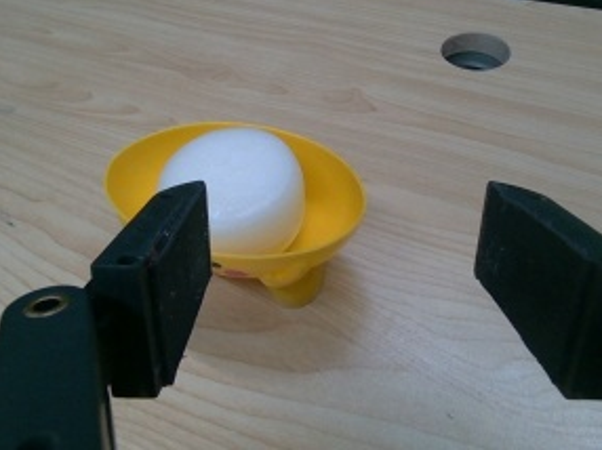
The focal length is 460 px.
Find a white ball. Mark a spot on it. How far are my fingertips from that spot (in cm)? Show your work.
Where the fingertips would meet: at (342, 224), depth ~ 11.2 cm
White ball: at (241, 160), depth ~ 20.2 cm
Forward = object depth - fingertip depth = 20.2 - 11.2 = 9.0 cm
Right of the fingertips ~ -3.8 cm
Down from the fingertips ~ -2.3 cm
Distance = sqrt(forward**2 + right**2 + down**2) = sqrt(9.0**2 + (-3.8)**2 + (-2.3)**2) = 10.0 cm
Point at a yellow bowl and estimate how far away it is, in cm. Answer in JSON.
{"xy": [289, 270], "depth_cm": 18.9}
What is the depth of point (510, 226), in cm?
9.3
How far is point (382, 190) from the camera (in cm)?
26.7
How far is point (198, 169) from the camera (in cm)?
20.0
